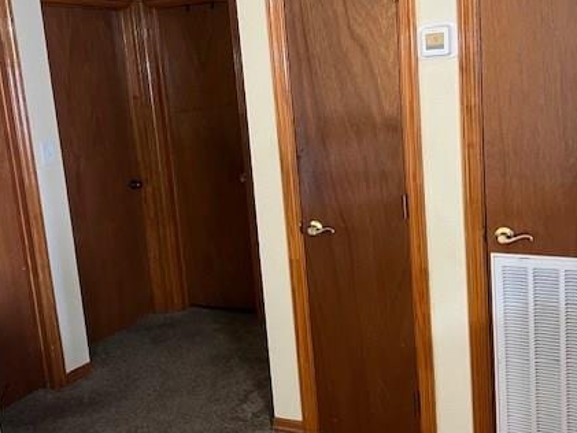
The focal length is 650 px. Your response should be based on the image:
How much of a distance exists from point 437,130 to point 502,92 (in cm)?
24

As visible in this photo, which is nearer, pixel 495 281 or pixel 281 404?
pixel 495 281

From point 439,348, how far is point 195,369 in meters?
1.50

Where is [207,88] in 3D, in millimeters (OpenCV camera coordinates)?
(-488, -776, 3956)

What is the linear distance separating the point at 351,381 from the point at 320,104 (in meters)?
1.06

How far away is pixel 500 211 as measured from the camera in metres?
2.09

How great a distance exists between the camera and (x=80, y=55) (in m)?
3.69

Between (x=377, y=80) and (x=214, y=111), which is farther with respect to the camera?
(x=214, y=111)

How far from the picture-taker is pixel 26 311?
3.26 meters

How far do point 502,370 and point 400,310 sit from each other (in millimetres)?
397

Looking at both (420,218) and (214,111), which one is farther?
(214,111)

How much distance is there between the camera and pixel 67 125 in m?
3.64

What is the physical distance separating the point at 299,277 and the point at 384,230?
1.31 feet

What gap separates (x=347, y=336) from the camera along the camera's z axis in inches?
97.9

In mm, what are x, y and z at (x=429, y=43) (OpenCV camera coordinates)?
(454, -558, 2071)

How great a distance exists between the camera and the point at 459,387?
231cm

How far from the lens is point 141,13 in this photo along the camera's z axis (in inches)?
156

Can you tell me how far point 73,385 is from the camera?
3.35 m

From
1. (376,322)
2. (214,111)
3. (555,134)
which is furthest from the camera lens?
(214,111)

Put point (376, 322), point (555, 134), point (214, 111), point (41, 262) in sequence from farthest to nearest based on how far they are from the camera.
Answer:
point (214, 111), point (41, 262), point (376, 322), point (555, 134)

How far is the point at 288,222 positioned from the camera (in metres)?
2.48

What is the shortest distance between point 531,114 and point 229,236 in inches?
95.8

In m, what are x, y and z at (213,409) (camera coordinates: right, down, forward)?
(-0.33, 0.85, 2.95)
